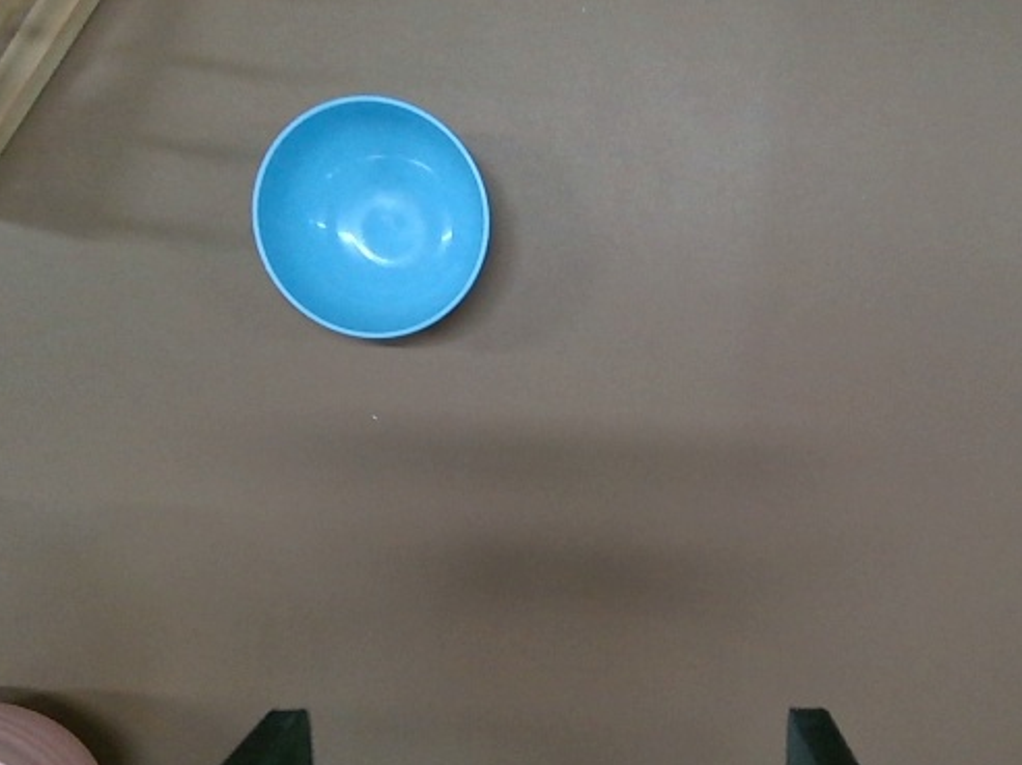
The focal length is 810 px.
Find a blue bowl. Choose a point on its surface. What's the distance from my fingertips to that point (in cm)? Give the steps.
Where the fingertips would meet: at (553, 725), depth: about 16.4 cm
Blue bowl: at (370, 204), depth: about 49.3 cm
Ahead = object depth - fingertip depth = 49.3 - 16.4 = 32.9 cm
Right of the fingertips: about -13.4 cm
Down from the fingertips: about -19.6 cm
Distance = sqrt(ahead^2 + right^2 + down^2) = sqrt(32.9^2 + (-13.4)^2 + (-19.6)^2) = 40.6 cm
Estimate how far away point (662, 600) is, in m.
0.55
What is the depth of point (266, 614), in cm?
55.2
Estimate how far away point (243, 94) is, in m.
0.49
